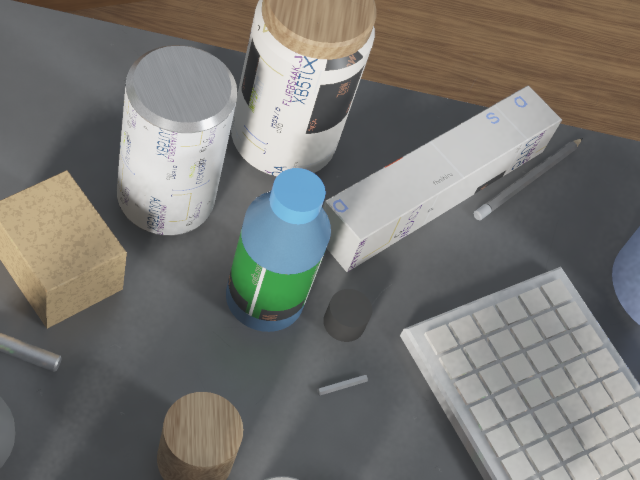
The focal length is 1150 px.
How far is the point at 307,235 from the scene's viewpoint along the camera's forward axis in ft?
2.170

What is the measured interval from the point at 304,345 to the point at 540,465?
0.166 meters

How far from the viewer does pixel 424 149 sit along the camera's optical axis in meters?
0.791

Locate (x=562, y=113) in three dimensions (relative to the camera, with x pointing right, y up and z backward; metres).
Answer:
(0.451, 0.235, -2.131)

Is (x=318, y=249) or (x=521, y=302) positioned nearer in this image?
(x=318, y=249)

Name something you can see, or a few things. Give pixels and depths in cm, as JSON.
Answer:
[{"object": "cylinder", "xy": [199, 438], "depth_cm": 64.3}, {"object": "pencil", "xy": [526, 180], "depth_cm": 83.9}]

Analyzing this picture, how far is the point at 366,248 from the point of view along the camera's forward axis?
0.762 m

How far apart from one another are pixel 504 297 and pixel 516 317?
18mm

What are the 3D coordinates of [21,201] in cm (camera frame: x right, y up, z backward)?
(-18.2, 2.4, -70.0)

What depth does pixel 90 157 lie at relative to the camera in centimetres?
78.4

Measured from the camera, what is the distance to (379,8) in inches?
85.86

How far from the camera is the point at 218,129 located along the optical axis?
0.677m

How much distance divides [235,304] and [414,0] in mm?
1581

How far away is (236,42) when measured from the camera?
2066 millimetres

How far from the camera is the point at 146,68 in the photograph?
0.678 m

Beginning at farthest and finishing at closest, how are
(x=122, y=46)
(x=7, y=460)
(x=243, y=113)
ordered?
(x=122, y=46) → (x=243, y=113) → (x=7, y=460)

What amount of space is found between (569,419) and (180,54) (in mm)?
334
